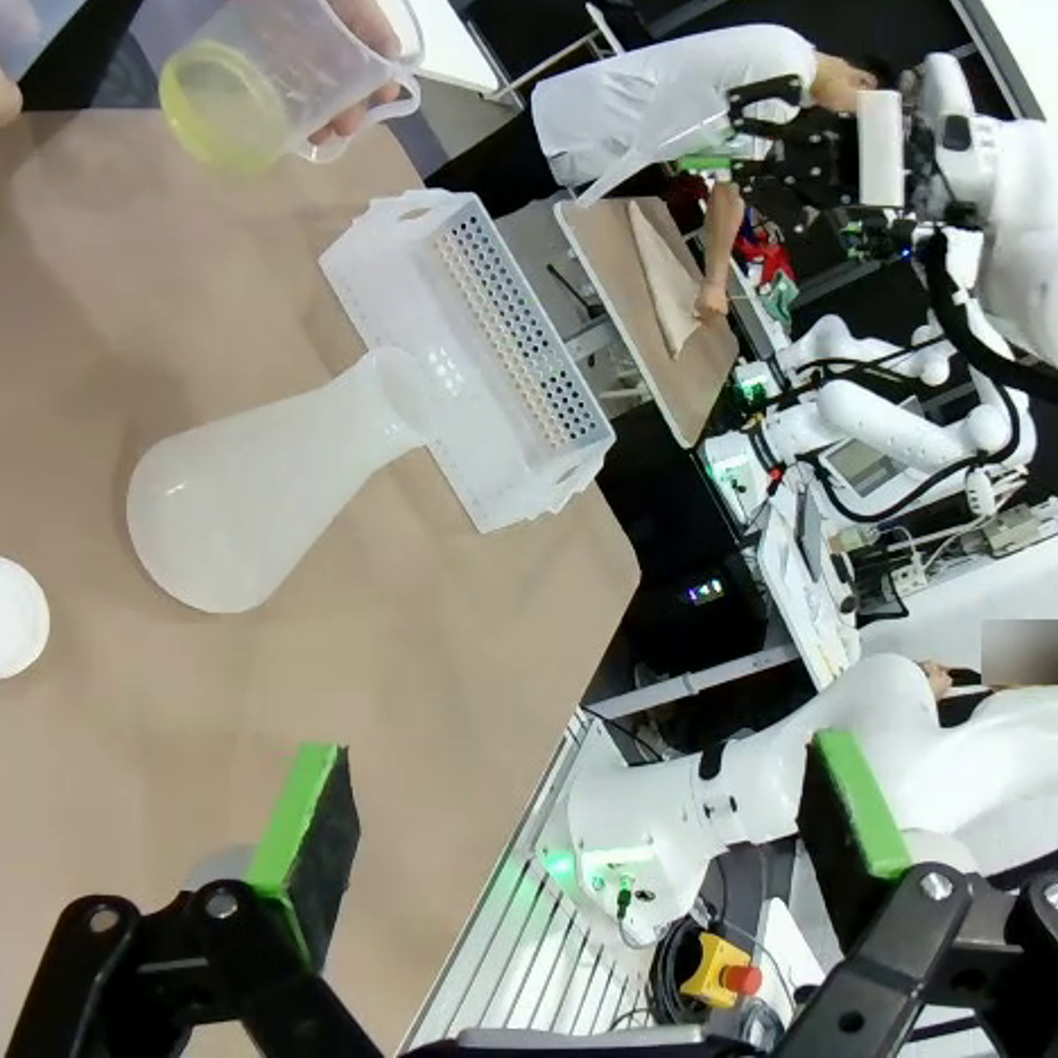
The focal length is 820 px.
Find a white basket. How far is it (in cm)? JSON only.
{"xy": [412, 295], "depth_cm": 60.5}
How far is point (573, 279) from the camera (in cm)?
383.8
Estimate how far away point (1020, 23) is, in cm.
311.2
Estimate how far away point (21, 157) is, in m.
0.376
